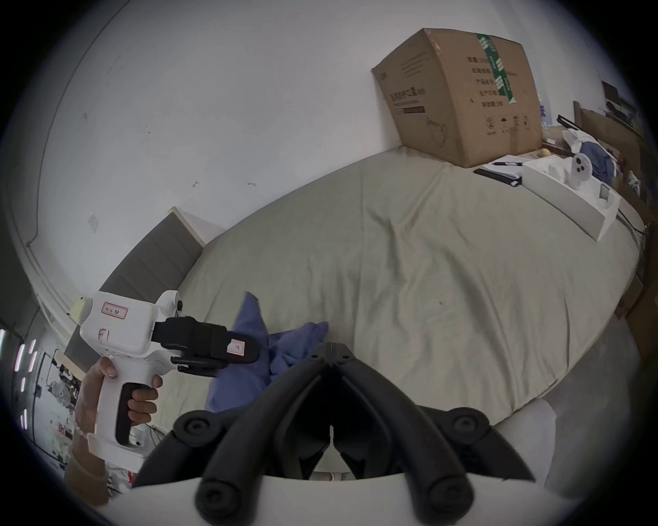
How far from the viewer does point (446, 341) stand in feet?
0.710

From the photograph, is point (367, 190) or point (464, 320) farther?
point (367, 190)

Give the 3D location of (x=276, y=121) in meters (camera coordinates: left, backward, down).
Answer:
(0.285, -0.863, -0.782)

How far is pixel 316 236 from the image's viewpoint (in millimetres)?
558

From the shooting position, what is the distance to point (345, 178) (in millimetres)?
858

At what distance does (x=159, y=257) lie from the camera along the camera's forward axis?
2.798ft

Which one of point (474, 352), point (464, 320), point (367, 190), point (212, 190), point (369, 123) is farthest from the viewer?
point (212, 190)

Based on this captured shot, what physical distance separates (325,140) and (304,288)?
920 millimetres

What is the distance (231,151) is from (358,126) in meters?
0.750

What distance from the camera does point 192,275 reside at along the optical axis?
2.925 feet

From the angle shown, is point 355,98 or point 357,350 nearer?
point 357,350

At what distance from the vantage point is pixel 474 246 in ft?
0.970

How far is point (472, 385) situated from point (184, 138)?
1.546 metres

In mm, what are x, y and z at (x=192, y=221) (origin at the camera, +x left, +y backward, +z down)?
(982, -1167, -306)

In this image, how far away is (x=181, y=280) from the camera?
0.957 metres

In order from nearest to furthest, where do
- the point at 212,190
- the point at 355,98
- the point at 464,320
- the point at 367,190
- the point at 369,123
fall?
the point at 464,320 < the point at 367,190 < the point at 355,98 < the point at 369,123 < the point at 212,190

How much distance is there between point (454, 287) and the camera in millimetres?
263

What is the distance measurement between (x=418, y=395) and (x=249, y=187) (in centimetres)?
125.2

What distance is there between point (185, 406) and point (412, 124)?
51.13 inches

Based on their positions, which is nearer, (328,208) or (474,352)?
(474,352)

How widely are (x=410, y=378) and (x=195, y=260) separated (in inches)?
54.02

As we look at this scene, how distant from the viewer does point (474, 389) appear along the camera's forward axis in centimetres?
15.7

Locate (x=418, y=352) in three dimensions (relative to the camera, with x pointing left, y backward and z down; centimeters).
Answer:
(-12.0, -22.4, 11.9)
